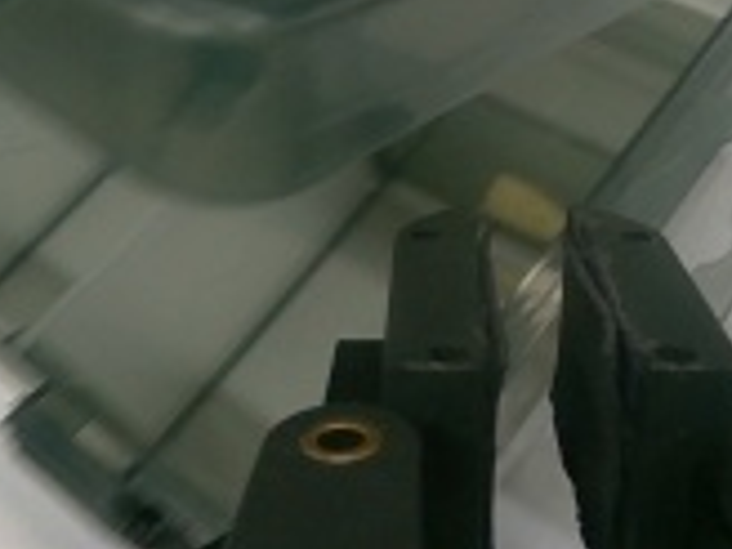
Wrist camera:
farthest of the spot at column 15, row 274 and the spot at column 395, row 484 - the spot at column 15, row 274
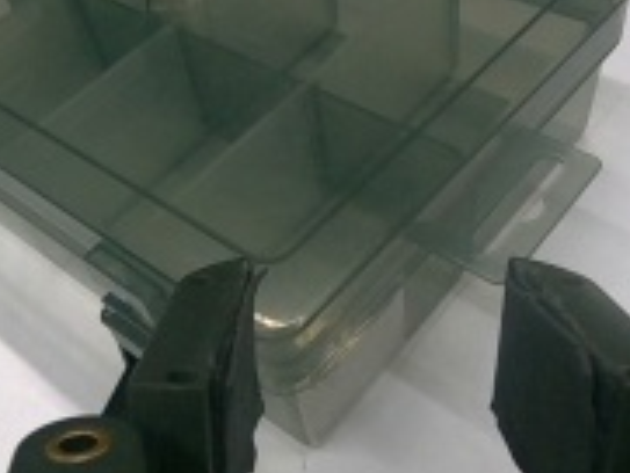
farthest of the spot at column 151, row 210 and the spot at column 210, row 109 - the spot at column 210, row 109
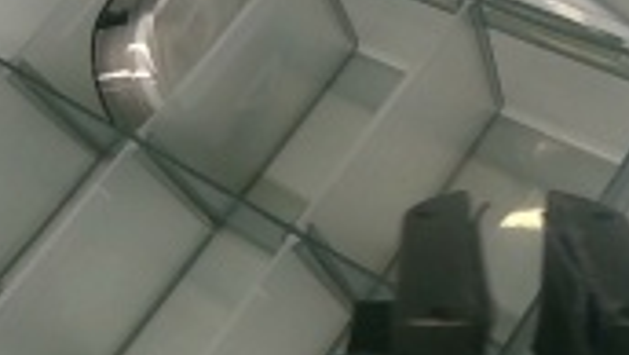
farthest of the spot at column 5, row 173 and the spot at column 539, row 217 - the spot at column 5, row 173
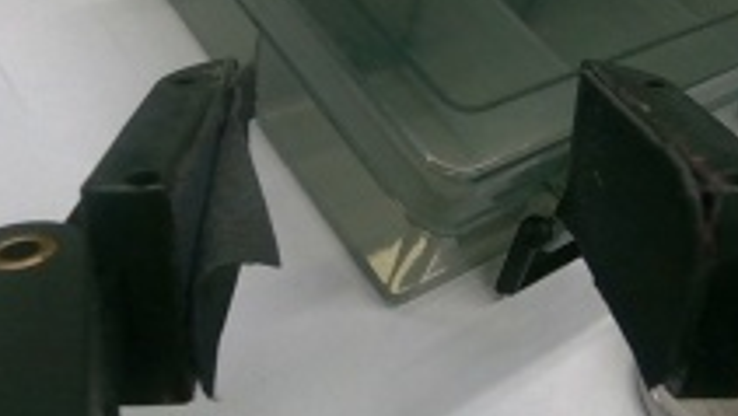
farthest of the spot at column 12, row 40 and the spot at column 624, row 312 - the spot at column 12, row 40
